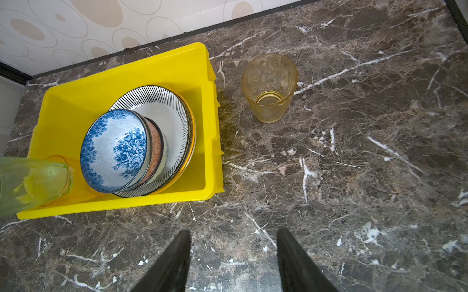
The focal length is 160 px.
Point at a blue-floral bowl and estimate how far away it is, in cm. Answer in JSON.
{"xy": [116, 148], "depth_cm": 28.4}
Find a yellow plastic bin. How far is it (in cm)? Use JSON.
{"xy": [179, 69], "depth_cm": 31.6}
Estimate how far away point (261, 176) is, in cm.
30.1
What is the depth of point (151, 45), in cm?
45.6
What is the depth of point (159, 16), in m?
0.424
